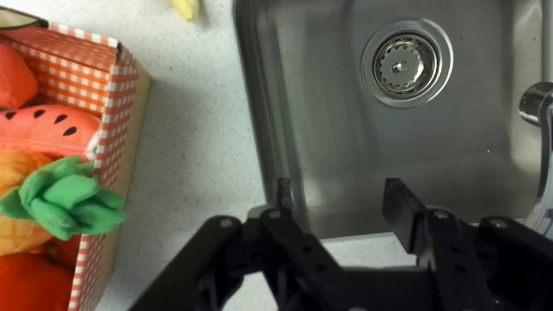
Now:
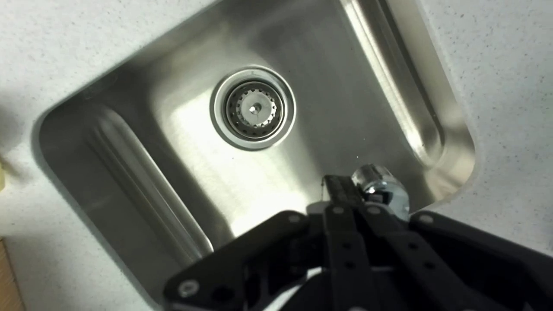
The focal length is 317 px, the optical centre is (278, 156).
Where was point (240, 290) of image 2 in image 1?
on the gripper
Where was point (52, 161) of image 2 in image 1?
[239, 18]
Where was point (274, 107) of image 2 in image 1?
[419, 72]
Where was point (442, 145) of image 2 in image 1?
out of view
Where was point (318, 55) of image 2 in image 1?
[495, 34]
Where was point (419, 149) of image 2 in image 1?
out of view
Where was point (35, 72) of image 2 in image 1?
out of view
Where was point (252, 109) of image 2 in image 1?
[400, 64]
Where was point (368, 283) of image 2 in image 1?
on the gripper
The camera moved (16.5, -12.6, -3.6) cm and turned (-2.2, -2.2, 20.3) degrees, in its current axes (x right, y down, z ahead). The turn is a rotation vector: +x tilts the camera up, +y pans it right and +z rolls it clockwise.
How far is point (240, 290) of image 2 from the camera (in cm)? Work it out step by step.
In image 1: it moves with the camera, so can't triangulate
Depth by eye ≈ 8.8 cm
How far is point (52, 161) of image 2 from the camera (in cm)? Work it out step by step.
In image 1: (239, 18)
Lens distortion: small
Without the rotation = (239, 18) rotated by (2.2, 2.2, -20.3) degrees = (203, 25)
Disparity in x = 203 - 52 = 151 px
Pixels from centre = 203 - 278 = -75 px
Depth = (focal length · move right - pixels from centre · move ahead) / disparity = (317 · 16.5 - (-75) · (-3.6)) / 151 = (5230.5 - 270) / 151 = 4960.5 / 151 = 32.9 cm
